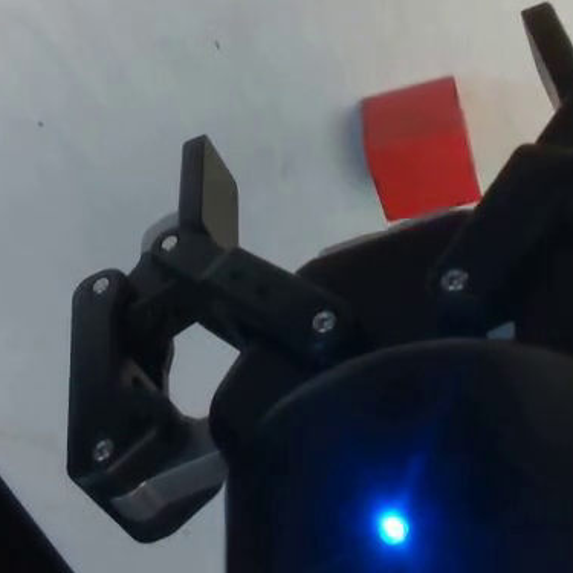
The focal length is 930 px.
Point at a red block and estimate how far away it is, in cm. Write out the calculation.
Location: (414, 130)
Endpoints: (367, 162), (468, 138)
Apparent size = sqrt((468 - 367)^2 + (162 - 138)^2) = 104 px
Real size ≈ 5.0 cm
Distance from the camera = focal length * real size / apparent size = 930 * 5.0 / 104 = 44.7 cm
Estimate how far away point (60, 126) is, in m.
0.516
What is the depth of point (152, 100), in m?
0.501
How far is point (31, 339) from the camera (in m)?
0.631
